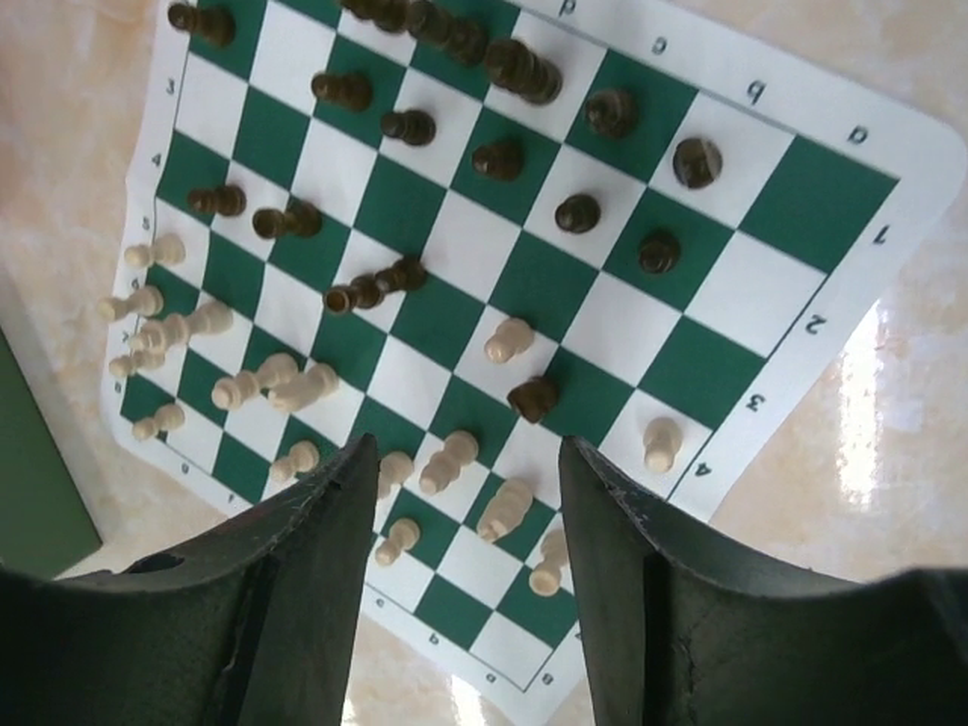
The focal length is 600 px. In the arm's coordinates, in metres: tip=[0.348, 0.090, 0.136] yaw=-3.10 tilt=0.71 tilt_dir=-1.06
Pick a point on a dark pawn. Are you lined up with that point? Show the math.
Dark pawn: at (214, 23)
Where the gripper would land if it went straight down: (571, 351)
Gap right in the image ≈ -0.161 m
Gap up in the image ≈ 0.138 m
Image right, in the arm's axes = (cos(yaw), sin(yaw)) = (cos(-3.10), sin(-3.10)) = (-0.999, -0.042)
Image up, in the arm's axes = (-sin(yaw), cos(yaw)) = (0.042, -0.999)
Move = gap right × image right + gap up × image up = -0.161 × (-0.999, -0.042) + 0.138 × (0.042, -0.999) = (0.167, -0.131) m
Target = tip + move = (0.348, 0.090) + (0.167, -0.131) = (0.515, -0.041) m
Distance to move = √(0.167² + (-0.131)²) = 0.212 m
Lined up (within 0.02 m)? 0.212 ≥ 0.02, so no
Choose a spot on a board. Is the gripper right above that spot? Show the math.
Board: at (838, 177)
Where the gripper would land if it went straight down: (571, 351)
Gap right in the image ≈ 0.092 m
Gap up in the image ≈ 0.072 m
Image right, in the arm's axes = (cos(yaw), sin(yaw)) = (cos(-3.10), sin(-3.10)) = (-0.999, -0.042)
Image up, in the arm's axes = (-sin(yaw), cos(yaw)) = (0.042, -0.999)
Move = gap right × image right + gap up × image up = 0.092 × (-0.999, -0.042) + 0.072 × (0.042, -0.999) = (-0.089, -0.076) m
Target = tip + move = (0.348, 0.090) + (-0.089, -0.076) = (0.259, 0.014) m
Distance to move = √((-0.089)² + (-0.076)²) = 0.117 m
Lined up (within 0.02 m)? 0.117 ≥ 0.02, so no
